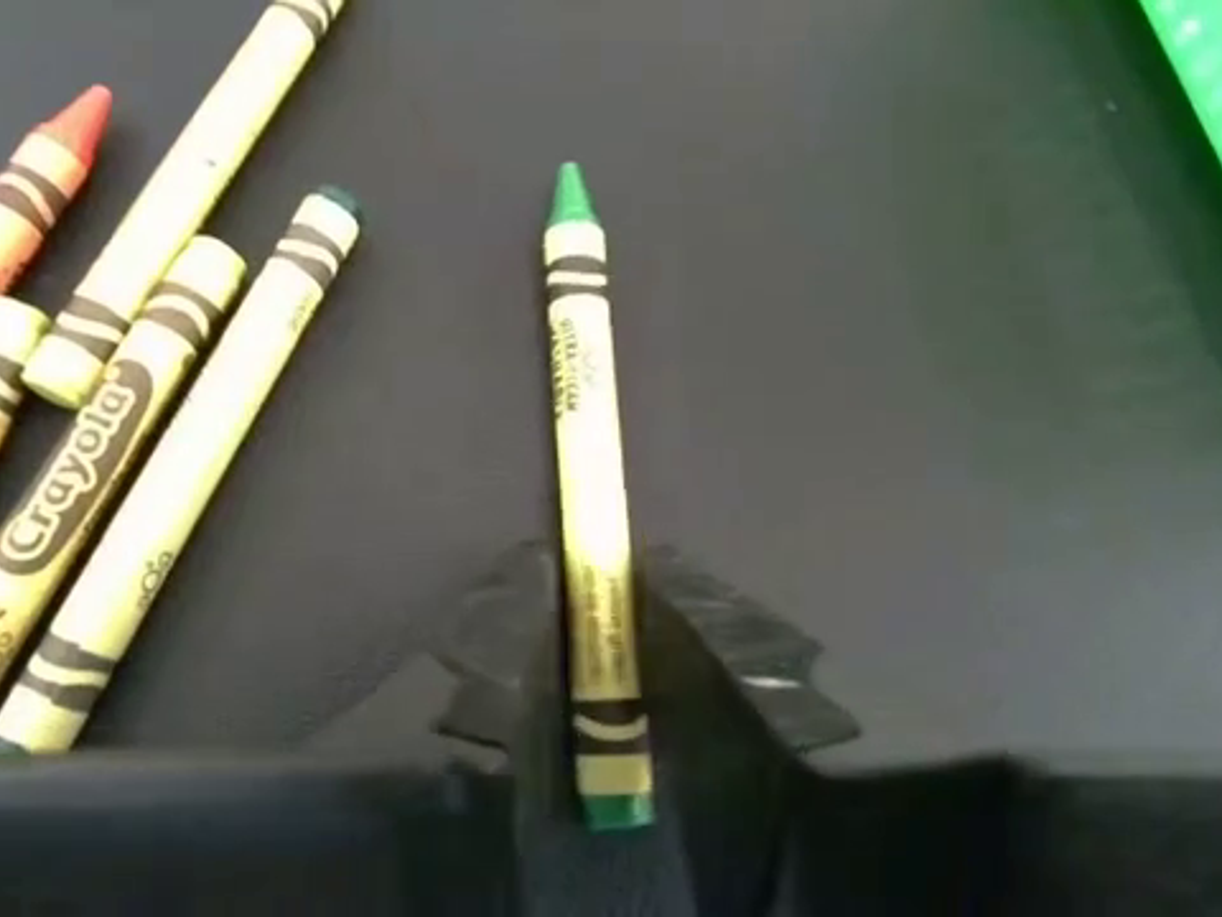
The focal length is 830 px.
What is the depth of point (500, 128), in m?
0.132
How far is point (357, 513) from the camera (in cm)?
11.1
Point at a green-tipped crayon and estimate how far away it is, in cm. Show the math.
Pixel: (581, 383)
Edges: (563, 164), (618, 829)
Span in pixels = √((618 - 563)² + (829 - 164)²) = 667 px
Actual span ≈ 9.4 cm
Distance = focal length · actual span / span in pixels = 830 · 9.4 / 667 = 11.7 cm
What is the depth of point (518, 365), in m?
0.120
